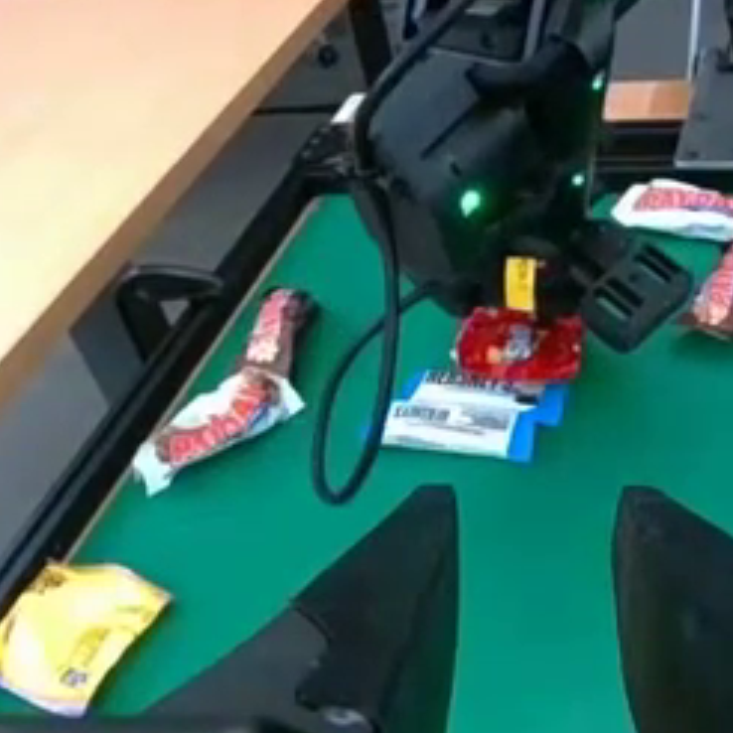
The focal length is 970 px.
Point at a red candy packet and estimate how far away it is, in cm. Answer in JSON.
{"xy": [508, 350], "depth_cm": 53.7}
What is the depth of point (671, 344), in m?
0.54
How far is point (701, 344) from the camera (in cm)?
53.6
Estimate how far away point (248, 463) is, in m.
0.53
